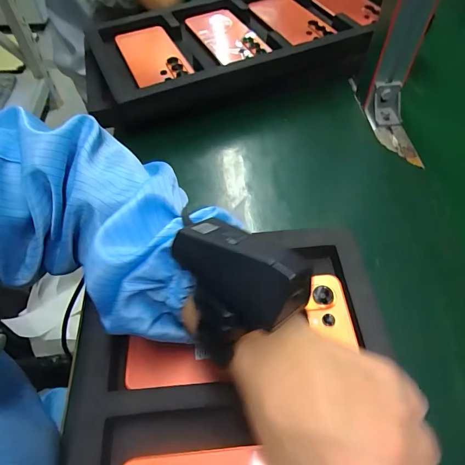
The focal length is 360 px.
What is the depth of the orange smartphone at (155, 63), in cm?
50.0
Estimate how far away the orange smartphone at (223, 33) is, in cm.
53.0
